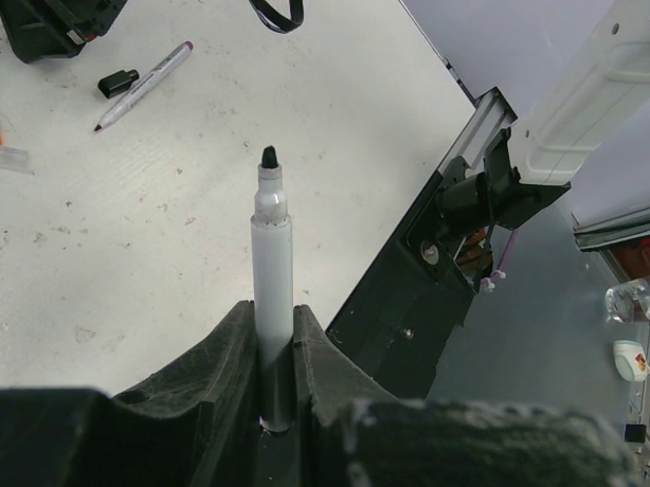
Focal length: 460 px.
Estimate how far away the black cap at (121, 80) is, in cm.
38.3
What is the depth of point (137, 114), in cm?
37.8
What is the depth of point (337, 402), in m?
0.073
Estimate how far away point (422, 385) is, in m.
0.476
